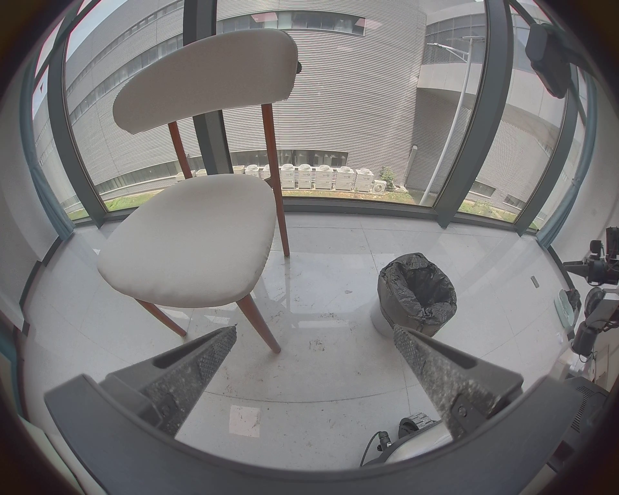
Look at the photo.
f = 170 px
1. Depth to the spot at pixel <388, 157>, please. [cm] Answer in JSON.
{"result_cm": 83.4}
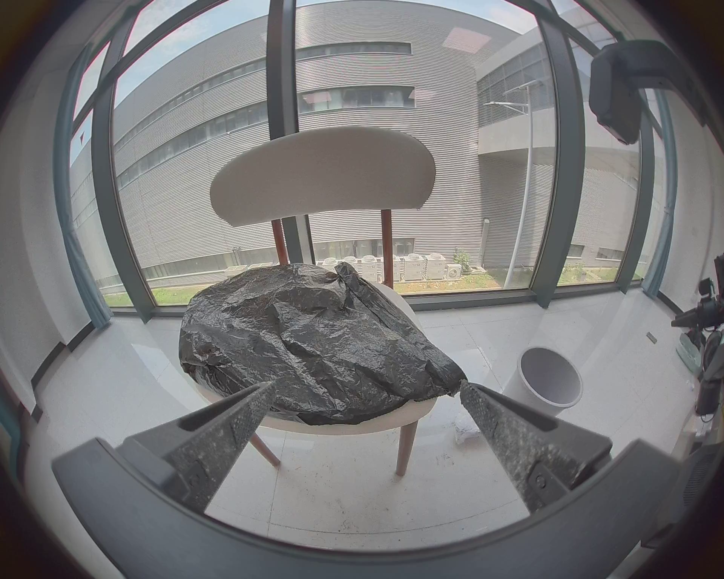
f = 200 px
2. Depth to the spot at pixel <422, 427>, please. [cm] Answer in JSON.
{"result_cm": 53.9}
